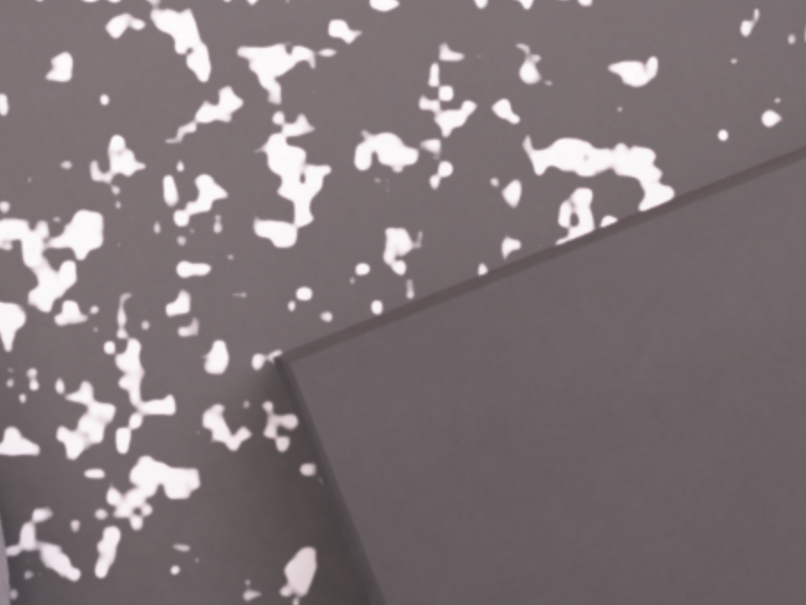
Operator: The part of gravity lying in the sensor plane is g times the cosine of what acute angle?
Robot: About 82°.
